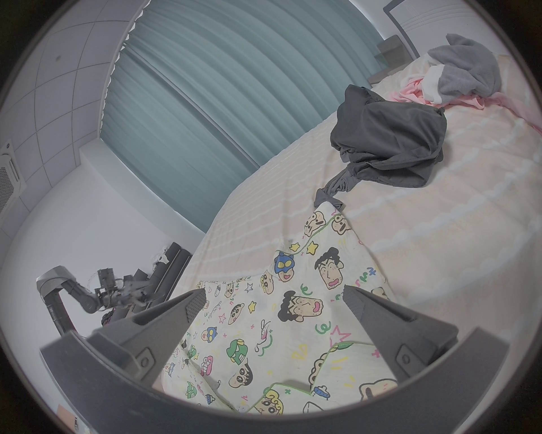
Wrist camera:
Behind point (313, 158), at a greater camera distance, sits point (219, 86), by 0.463 meters.
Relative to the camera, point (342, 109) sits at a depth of 0.304 meters.
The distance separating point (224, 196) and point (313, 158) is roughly 1.514 meters.
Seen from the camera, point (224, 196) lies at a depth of 1.829 meters.
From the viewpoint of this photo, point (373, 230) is 0.184 meters away.
